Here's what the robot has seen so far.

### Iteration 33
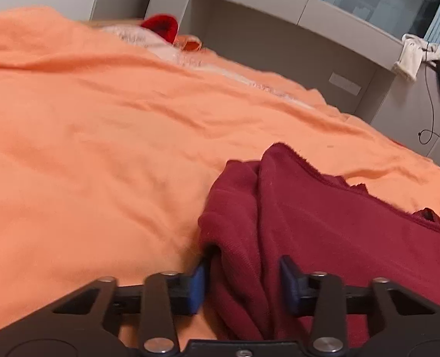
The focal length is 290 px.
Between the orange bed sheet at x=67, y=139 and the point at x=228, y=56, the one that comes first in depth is the orange bed sheet at x=67, y=139.
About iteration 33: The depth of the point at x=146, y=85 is 393 millimetres.

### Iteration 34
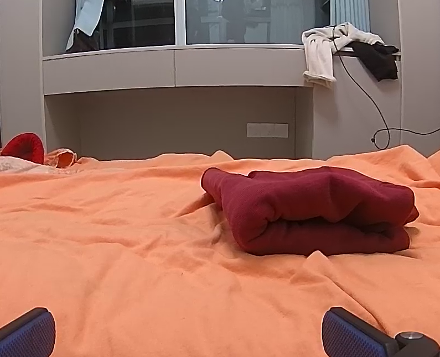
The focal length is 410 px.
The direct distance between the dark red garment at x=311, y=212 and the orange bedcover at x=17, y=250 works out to 267 millimetres.
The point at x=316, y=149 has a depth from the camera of 1987 millimetres.
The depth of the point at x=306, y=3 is 2683 millimetres.
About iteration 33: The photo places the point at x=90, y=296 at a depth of 87 millimetres.
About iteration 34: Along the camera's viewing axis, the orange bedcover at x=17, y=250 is 327 millimetres out.
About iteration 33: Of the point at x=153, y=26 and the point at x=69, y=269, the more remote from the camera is the point at x=153, y=26.
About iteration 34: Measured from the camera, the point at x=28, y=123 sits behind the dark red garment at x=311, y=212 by 1611 millimetres.
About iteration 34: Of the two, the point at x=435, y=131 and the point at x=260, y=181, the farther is the point at x=435, y=131.
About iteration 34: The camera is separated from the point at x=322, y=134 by 1973 millimetres.
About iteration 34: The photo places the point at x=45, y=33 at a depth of 1945 millimetres.
